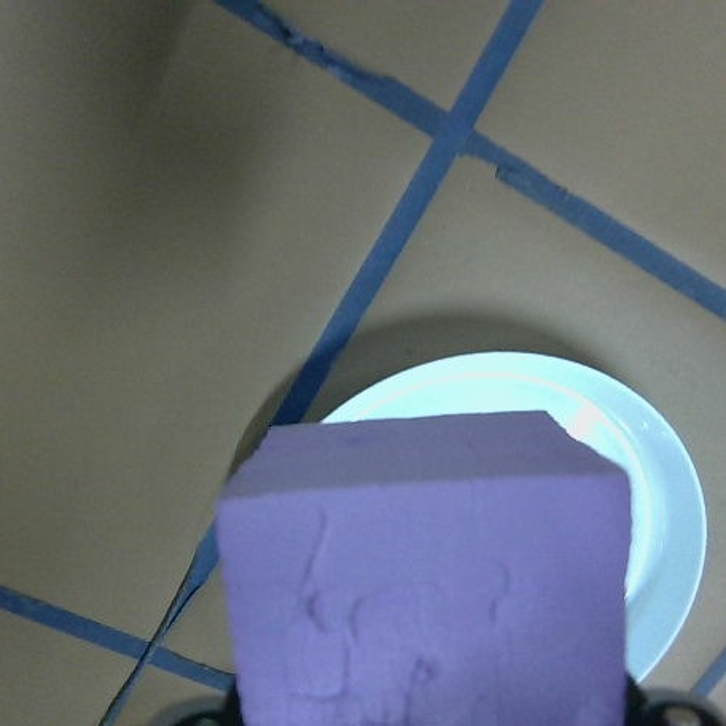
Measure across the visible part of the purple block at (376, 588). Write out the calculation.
Actual size ≈ 5.8 cm
Edge pixels: (225, 588), (623, 588)
Size in the image = 623 - 225 = 398 px
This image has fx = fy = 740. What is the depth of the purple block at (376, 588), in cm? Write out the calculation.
Depth = focal length · actual size / size in the image = 740 · 5.8 / 398 = 10.8 cm
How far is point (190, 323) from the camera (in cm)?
26.5
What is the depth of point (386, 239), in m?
0.267
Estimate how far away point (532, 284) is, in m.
0.280
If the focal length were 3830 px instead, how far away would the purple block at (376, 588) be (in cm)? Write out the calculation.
Depth = focal length · actual size / size in the image = 3830 · 5.8 / 398 = 55.8 cm
